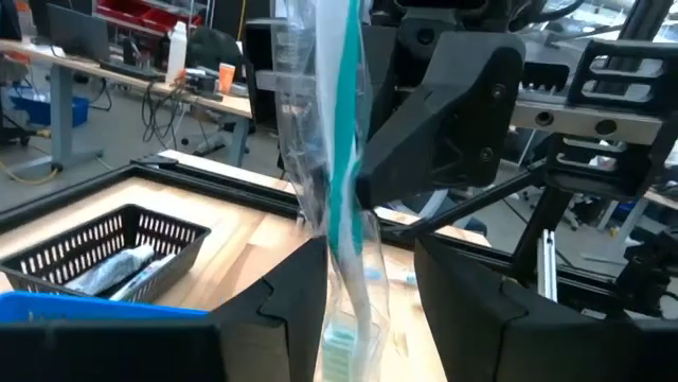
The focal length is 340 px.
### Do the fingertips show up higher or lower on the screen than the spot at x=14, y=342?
In the picture, the fingertips appear higher than the spot at x=14, y=342.

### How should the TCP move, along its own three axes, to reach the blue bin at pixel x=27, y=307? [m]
You'd move 0.24 m to the left, 0.11 m down and 0.11 m forward.

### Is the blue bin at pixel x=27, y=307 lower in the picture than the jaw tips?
Yes.

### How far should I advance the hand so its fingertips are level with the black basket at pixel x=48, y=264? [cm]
Approximately 18 cm.

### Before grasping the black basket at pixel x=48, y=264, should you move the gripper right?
No

